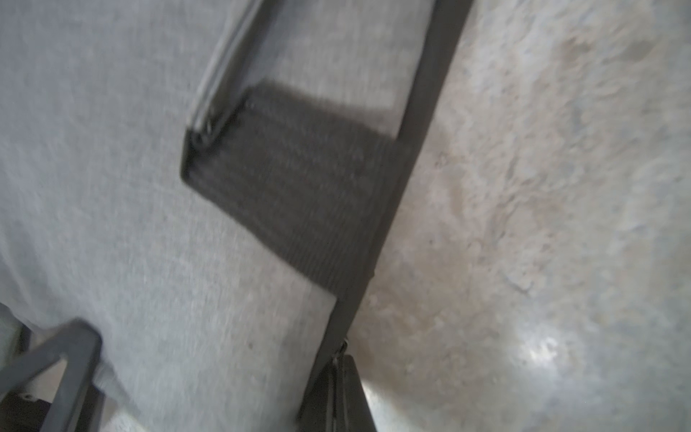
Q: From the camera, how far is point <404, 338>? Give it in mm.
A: approx. 92 mm
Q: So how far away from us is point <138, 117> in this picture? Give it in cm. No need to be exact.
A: approx. 8 cm
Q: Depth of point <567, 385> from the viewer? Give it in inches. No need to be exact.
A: approx. 3 in
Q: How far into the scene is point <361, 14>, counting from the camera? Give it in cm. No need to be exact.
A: approx. 6 cm
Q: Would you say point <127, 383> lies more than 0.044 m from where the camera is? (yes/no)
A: yes
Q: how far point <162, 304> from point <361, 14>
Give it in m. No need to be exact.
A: approx. 0.11 m
